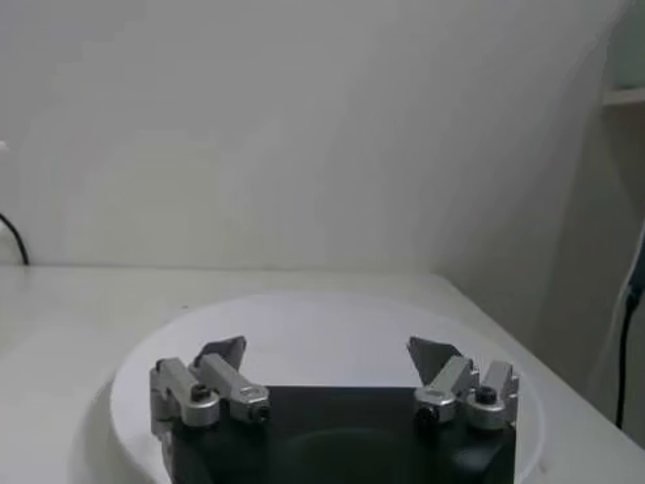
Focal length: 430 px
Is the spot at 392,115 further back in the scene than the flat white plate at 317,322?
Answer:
Yes
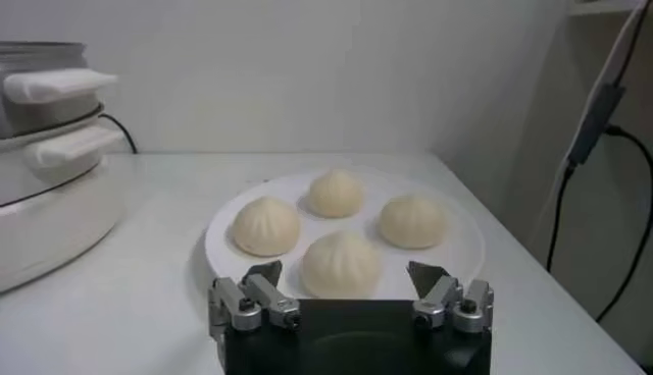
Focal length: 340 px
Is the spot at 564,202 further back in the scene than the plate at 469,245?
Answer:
Yes
